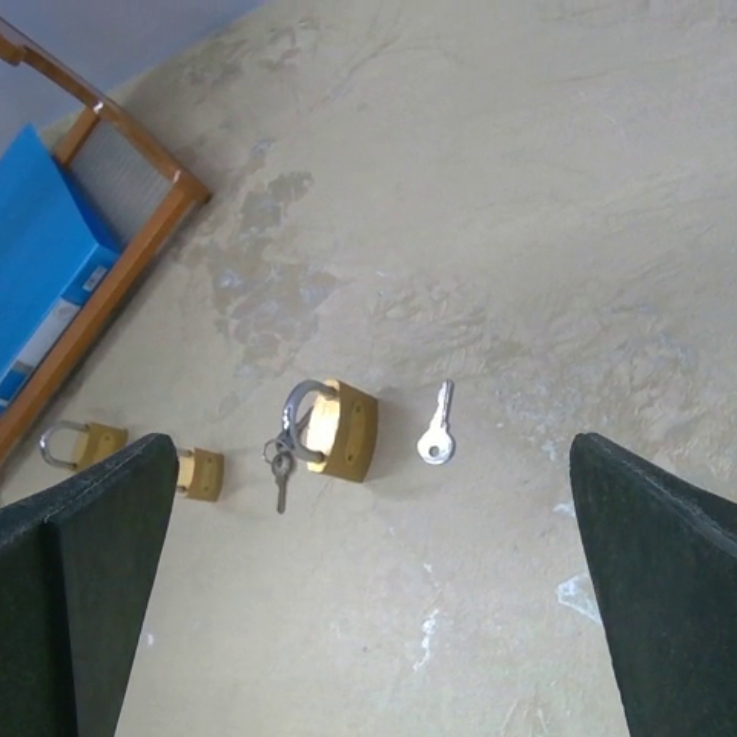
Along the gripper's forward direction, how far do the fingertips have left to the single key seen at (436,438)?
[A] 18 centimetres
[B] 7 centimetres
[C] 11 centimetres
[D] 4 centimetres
[C]

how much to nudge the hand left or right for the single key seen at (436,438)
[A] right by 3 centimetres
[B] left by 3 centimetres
[A]

